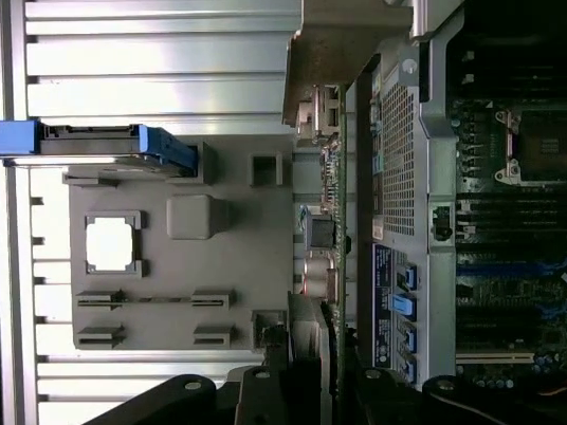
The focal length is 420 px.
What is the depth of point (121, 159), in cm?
26.1
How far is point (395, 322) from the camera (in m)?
0.391
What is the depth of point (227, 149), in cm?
40.5
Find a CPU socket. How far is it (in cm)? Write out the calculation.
Location: (551, 144)
Endpoints: (547, 106), (547, 184)
Size in the image = 184 − 106 = 78 px
Real size ≈ 7.3 cm
Distance = focal length × real size / size in the image = 420 × 7.3 / 78 = 39.3 cm
